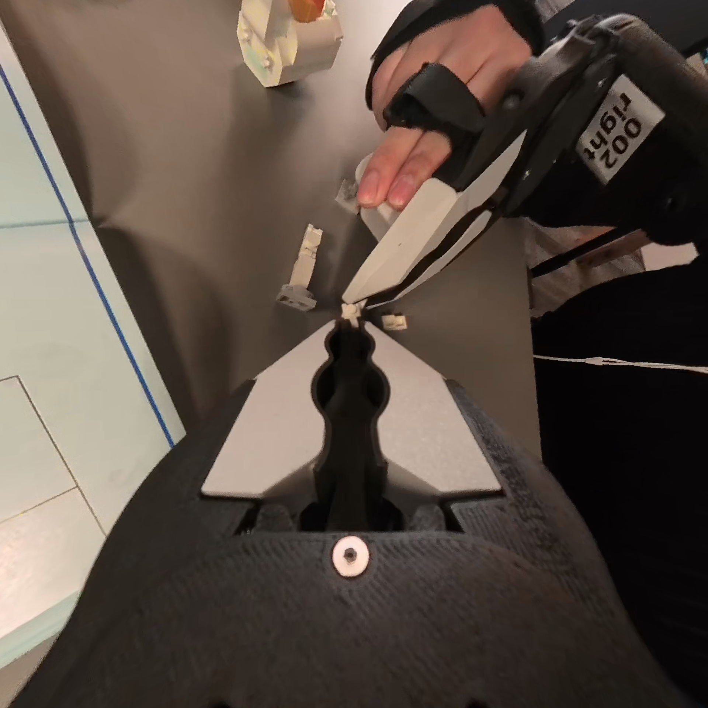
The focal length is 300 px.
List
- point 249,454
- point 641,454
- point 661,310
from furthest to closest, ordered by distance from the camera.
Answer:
point 661,310, point 641,454, point 249,454

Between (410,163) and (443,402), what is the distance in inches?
4.26

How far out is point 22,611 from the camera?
0.268ft

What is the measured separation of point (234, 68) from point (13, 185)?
0.437ft

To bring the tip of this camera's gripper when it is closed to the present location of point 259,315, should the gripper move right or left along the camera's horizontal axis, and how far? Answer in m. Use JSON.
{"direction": "left", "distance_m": 0.045}

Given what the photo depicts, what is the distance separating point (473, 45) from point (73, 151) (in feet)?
0.58

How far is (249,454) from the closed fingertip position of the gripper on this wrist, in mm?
93

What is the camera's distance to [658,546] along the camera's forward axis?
0.18 metres

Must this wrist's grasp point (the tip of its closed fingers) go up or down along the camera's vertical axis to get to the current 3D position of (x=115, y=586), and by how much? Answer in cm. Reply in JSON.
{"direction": "down", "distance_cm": 5.4}

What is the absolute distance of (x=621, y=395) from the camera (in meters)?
0.21

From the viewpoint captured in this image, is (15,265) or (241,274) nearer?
(15,265)

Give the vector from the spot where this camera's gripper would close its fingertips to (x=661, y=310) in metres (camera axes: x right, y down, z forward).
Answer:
(0.229, -0.018, 0.070)

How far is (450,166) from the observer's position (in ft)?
0.41

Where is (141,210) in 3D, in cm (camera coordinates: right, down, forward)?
(-9.0, -6.1, 12.6)

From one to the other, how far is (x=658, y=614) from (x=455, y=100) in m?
0.31

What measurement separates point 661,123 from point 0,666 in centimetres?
30.0

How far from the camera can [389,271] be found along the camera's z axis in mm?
137

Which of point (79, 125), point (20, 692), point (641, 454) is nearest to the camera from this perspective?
point (20, 692)

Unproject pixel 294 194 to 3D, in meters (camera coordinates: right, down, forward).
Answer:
(-0.034, -0.090, 0.167)

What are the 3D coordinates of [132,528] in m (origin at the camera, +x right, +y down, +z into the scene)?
(-0.043, 0.034, 0.057)

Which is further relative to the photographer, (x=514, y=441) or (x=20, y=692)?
(x=514, y=441)

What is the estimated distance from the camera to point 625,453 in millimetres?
203

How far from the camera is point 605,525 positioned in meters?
0.20

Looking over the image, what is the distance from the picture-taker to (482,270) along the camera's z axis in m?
0.24

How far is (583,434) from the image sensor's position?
0.22m

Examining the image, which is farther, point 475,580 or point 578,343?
point 578,343

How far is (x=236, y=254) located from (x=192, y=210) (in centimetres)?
2.7
